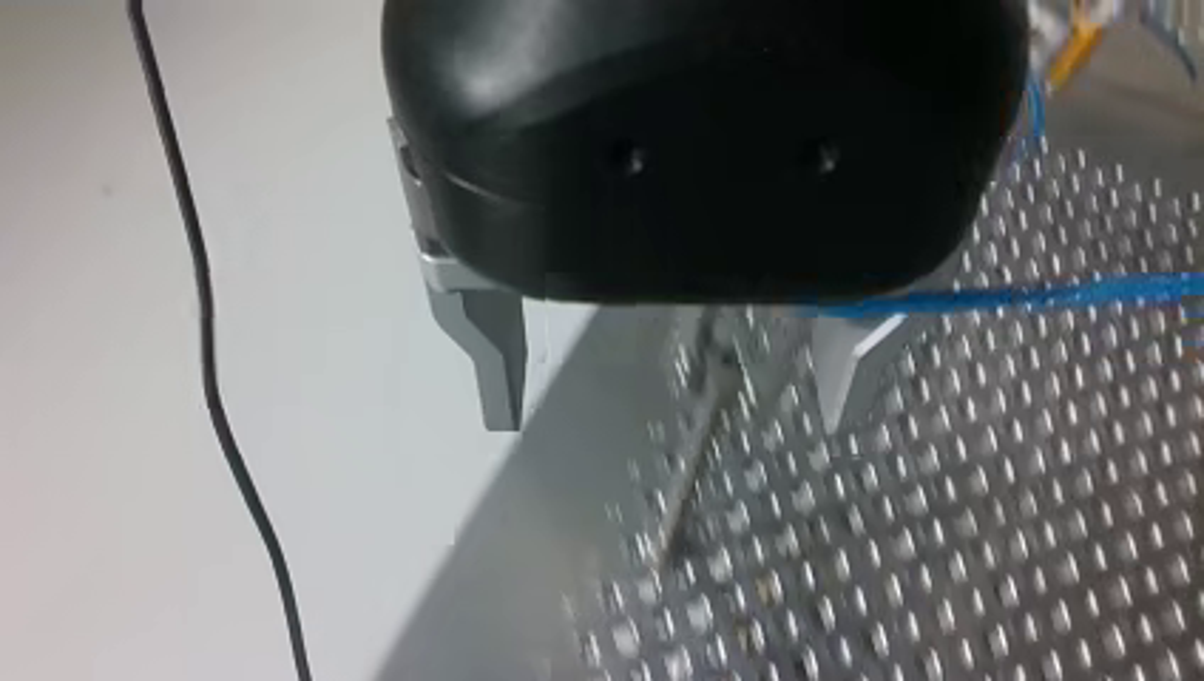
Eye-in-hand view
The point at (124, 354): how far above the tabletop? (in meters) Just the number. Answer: 0.000
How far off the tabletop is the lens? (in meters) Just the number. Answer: 0.312
